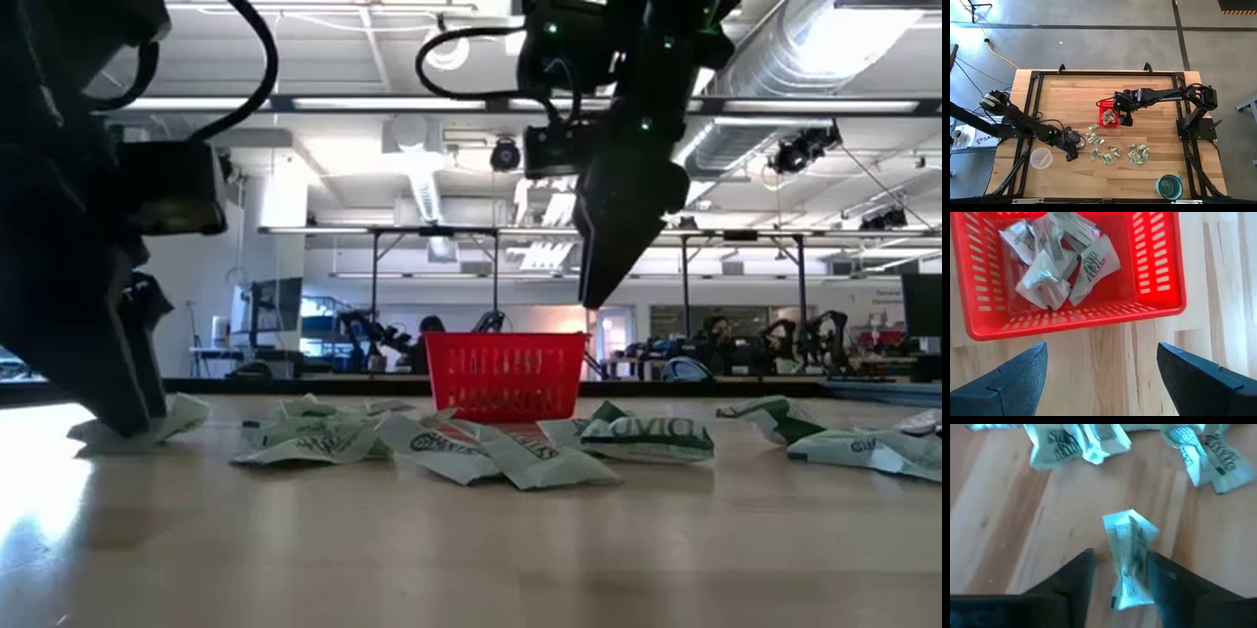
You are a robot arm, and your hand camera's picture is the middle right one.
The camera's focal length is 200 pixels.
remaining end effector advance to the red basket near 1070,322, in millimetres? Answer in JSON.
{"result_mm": 30}
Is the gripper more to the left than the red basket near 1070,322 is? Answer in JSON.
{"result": false}
